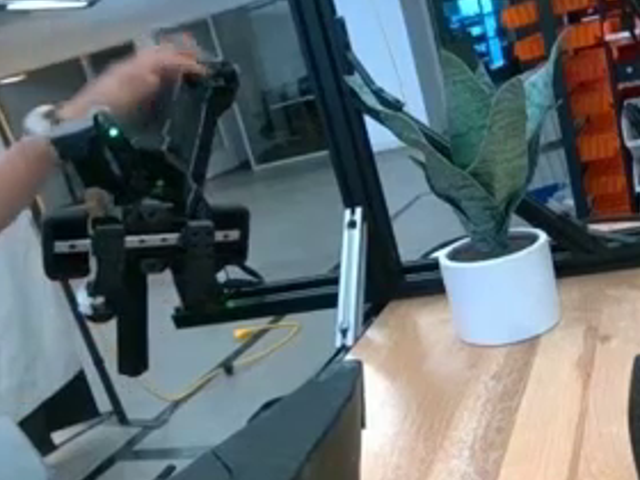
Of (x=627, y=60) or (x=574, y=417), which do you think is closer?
(x=574, y=417)

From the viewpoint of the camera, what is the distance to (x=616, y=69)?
2537mm

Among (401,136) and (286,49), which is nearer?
(401,136)

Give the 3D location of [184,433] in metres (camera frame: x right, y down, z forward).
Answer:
(-0.496, 0.722, 2.827)

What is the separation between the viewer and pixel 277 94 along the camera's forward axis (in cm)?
479.2

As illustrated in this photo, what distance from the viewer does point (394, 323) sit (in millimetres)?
737

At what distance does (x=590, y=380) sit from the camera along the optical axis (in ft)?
1.644

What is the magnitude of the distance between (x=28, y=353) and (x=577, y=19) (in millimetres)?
2269

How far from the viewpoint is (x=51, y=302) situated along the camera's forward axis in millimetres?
2817

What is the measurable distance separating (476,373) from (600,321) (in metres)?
0.119

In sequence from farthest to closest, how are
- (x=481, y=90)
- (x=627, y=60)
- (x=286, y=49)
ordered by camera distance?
(x=286, y=49)
(x=627, y=60)
(x=481, y=90)

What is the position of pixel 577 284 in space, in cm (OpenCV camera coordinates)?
(24.9, 4.3, 68.7)

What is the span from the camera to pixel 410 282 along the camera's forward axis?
80.1 centimetres

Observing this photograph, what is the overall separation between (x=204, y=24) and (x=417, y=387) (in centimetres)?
462.4

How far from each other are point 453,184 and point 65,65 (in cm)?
495.3

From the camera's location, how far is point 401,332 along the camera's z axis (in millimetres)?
709

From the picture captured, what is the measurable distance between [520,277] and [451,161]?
11.3cm

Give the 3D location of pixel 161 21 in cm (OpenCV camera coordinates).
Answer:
(-99.8, -140.2, 496.7)

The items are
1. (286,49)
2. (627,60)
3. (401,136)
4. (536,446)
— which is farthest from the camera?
(286,49)

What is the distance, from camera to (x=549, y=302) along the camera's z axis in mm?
607

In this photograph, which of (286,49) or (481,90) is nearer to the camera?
(481,90)

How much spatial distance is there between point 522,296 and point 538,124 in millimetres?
140

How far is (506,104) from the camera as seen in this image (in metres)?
0.554
